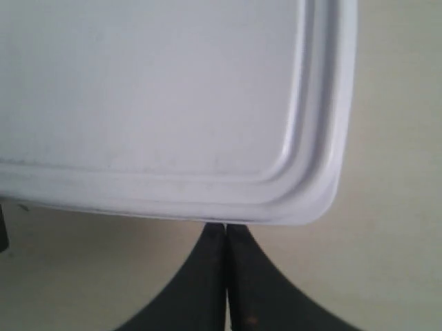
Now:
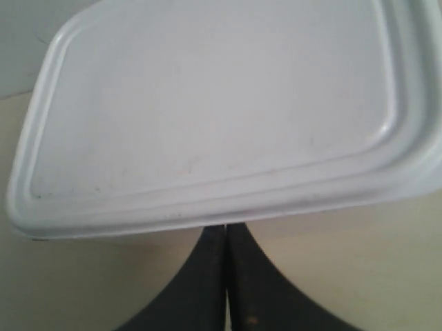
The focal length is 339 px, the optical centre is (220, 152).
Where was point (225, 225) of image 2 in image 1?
on the gripper
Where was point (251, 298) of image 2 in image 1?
on the gripper
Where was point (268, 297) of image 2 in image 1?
on the gripper
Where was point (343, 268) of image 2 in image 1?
out of view
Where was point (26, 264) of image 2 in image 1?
out of view
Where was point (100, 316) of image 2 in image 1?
out of view
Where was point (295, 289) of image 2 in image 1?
on the gripper
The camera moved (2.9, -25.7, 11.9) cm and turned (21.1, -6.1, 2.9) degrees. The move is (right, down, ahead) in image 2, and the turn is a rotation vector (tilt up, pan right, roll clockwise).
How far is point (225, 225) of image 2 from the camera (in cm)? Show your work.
Match in image 1: it moves with the camera, so can't triangulate
Depth ≈ 11.2 cm
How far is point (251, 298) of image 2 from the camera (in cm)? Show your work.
Match in image 1: it moves with the camera, so can't triangulate
Depth ≈ 7.1 cm
